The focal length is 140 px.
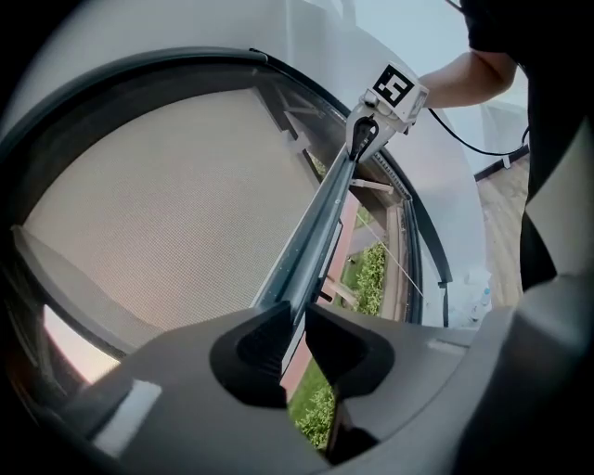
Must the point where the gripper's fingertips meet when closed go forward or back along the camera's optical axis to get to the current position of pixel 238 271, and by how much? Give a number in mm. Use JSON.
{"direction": "forward", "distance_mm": 227}

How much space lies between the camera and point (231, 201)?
33.3 centimetres

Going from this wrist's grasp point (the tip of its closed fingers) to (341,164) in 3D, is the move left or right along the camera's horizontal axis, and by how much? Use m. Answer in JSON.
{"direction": "right", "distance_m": 0.071}

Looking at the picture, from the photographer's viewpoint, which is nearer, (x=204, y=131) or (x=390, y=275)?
(x=204, y=131)

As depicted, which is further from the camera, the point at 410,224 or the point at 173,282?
the point at 410,224

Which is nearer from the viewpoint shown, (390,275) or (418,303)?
(418,303)

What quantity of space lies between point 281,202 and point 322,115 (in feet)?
1.16

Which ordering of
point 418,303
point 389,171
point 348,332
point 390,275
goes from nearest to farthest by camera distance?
1. point 348,332
2. point 418,303
3. point 390,275
4. point 389,171

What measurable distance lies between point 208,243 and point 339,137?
21.65 inches

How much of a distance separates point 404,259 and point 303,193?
436mm

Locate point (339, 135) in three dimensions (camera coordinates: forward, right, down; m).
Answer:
(0.444, 0.154, -0.371)

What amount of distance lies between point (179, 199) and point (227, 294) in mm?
243

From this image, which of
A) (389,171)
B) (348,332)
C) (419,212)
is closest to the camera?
(348,332)

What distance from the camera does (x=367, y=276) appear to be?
374.8 centimetres

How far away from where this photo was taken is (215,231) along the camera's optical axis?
0.981 ft

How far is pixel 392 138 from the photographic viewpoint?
395 mm

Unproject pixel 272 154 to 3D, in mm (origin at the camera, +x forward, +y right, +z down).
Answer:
(443, -87, -283)

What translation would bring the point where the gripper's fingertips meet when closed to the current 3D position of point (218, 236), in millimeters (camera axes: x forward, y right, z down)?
(194, -193, -53)

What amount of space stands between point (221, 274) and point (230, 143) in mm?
352

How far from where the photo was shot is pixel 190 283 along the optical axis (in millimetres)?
246

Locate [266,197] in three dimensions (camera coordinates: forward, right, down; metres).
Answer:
(0.420, -0.095, -0.120)

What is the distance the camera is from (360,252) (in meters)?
4.68

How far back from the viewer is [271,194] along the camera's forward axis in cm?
43.4

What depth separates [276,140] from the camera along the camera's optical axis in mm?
461

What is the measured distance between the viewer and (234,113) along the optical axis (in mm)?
333

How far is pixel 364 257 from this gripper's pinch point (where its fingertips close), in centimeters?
490.9

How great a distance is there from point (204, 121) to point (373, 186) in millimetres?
629
